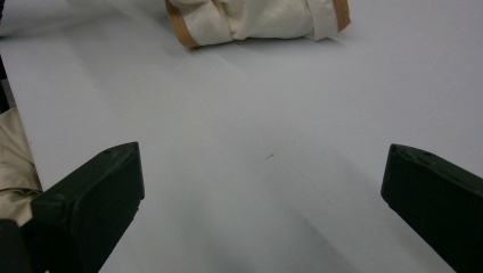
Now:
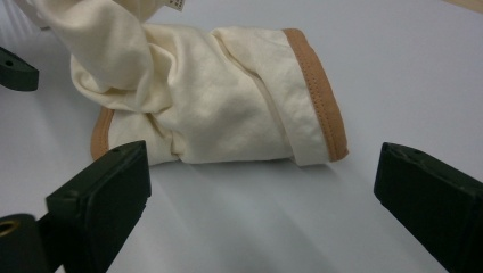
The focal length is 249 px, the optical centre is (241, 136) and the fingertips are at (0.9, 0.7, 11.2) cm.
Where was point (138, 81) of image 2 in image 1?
out of view
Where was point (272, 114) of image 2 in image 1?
out of view
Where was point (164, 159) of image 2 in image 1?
[224, 39]
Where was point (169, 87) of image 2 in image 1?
out of view
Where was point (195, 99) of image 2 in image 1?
out of view
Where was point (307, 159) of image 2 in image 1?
[321, 31]
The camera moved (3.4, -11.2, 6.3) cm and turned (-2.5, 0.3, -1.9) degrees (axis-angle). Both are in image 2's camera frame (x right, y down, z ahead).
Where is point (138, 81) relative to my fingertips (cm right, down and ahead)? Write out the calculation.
Same point in image 1: out of view, so can't triangulate
Estimated depth ≈ 13.3 cm
Right of the camera = (x - centre x) · depth / focal length = (138 - 241) · 13.3 / 249 = -5.5 cm
Down from the camera = (y - centre y) · depth / focal length = (81 - 136) · 13.3 / 249 = -2.9 cm
From the fingertips = (right, down, depth) - fingertips = (-5.5, -2.9, 13.3) - (0.9, 0.7, 11.2) = (-6.4, -3.6, 2.1) cm
Between the fingers? no
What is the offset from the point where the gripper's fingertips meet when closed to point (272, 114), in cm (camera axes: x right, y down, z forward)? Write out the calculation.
Same point in image 1: out of view, so can't triangulate
Estimated depth ≈ 13.3 cm
Right of the camera = (x - centre x) · depth / focal length = (272 - 241) · 13.3 / 249 = 1.7 cm
Down from the camera = (y - centre y) · depth / focal length = (114 - 136) · 13.3 / 249 = -1.2 cm
From the fingertips = (right, down, depth) - fingertips = (1.7, -1.2, 13.3) - (0.9, 0.7, 11.2) = (0.8, -1.9, 2.1) cm
Between the fingers? no
